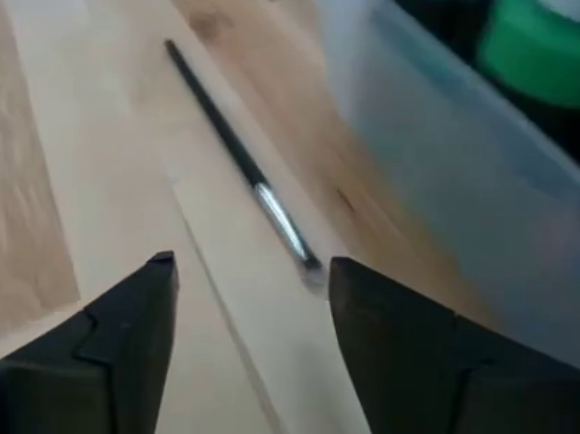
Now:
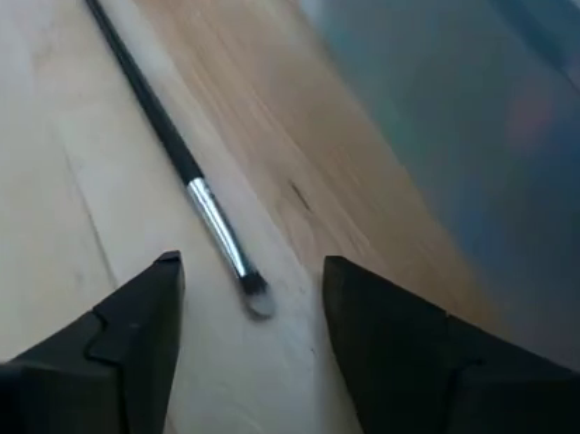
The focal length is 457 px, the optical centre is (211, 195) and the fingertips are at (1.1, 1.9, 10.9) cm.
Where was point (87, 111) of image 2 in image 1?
[176, 138]
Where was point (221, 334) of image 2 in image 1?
[286, 299]
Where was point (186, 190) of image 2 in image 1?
[255, 194]
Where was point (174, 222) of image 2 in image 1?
[247, 218]
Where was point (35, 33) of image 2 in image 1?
[132, 79]
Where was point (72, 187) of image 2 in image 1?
[169, 195]
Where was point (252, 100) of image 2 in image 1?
[304, 125]
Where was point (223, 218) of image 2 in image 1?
[286, 214]
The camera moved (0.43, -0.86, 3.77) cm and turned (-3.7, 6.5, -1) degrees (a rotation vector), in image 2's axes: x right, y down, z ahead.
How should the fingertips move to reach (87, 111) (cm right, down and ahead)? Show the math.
Match in image 1: (176, 138)
Lens distortion: small
Without the rotation = (176, 138) rotated by (3.7, -6.5, 1) degrees = (124, 106)
Parallax in x = 124 - 87 = 37 px
Pixels from centre = 124 - 211 = -87 px
Depth = (focal length × move right - pixels from centre × move ahead) / parallax = (457 × 0.43 - (-87) × 3.77) / 37 = (196.51 - (-327.99)) / 37 = 524.5 / 37 = 14.2 cm
Right of the camera = (x - centre x) × depth / focal length = (87 - 211) × 14.2 / 457 = -3.9 cm
Down from the camera = (y - centre y) × depth / focal length = (111 - 195) × 14.2 / 457 = -2.6 cm
Offset = (right, down, depth) - fingertips = (-3.9, -2.6, 14.2) - (1.1, 1.9, 10.9) = (-5.0, -4.5, 3.3) cm
If I closed now, would that point be between the fingertips? no
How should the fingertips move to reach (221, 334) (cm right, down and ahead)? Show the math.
Match in image 1: (286, 299)
Lens distortion: small
Without the rotation = (286, 299) rotated by (3.7, -6.5, 1) degrees = (231, 268)
Parallax in y = 268 - 334 = -66 px
Pixels from centre = 268 - 195 = 73 px
Depth = (focal length × move down - pixels from centre × move ahead) / parallax = (457 × (-0.86) - 73 × 3.77) / (-66) = (-393.02 - 275.21) / (-66) = -668.23 / (-66) = 10.1 cm
Right of the camera = (x - centre x) × depth / focal length = (221 - 211) × 10.1 / 457 = 0.2 cm
Down from the camera = (y - centre y) × depth / focal length = (334 - 195) × 10.1 / 457 = 3.1 cm
Offset = (right, down, depth) - fingertips = (0.2, 3.1, 10.1) - (1.1, 1.9, 10.9) = (-0.9, 1.2, -0.8) cm
If I closed now, would that point be between the fingertips? yes
